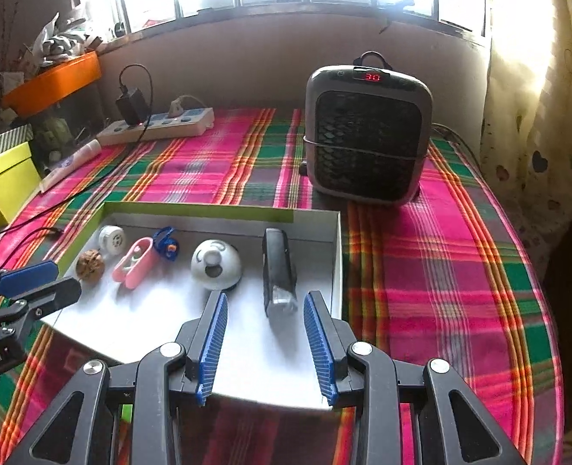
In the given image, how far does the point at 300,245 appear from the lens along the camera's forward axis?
0.755 feet

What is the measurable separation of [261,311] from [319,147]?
0.153 m

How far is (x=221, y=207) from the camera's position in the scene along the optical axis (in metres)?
0.221

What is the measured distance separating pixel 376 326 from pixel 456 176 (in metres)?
0.267

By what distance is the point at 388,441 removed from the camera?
0.144 ft

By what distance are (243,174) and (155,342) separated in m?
0.218

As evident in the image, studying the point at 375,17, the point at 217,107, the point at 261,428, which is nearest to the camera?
the point at 261,428

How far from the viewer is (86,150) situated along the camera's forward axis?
0.380 m

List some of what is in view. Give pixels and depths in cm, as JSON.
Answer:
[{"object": "pink clip", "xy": [134, 263], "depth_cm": 20.6}, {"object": "white cap", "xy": [112, 238], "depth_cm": 21.4}, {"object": "black bar", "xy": [278, 274], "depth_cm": 17.9}, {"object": "brown walnut", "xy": [90, 266], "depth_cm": 18.9}, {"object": "white round knob", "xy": [215, 260], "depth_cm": 19.4}, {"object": "grey fan heater", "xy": [366, 136], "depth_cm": 21.4}]

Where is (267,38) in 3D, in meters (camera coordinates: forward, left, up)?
(0.429, 0.029, 0.388)

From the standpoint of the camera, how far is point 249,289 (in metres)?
0.201

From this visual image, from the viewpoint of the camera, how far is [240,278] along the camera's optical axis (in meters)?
0.208

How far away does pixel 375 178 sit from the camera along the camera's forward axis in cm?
23.6

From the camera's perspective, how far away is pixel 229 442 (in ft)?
0.400

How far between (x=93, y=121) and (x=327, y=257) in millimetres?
656

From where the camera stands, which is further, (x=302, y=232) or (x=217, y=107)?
(x=217, y=107)

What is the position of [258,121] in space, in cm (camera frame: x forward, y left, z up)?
(44.1, 4.5, 19.7)

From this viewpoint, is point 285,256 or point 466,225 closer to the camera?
point 285,256
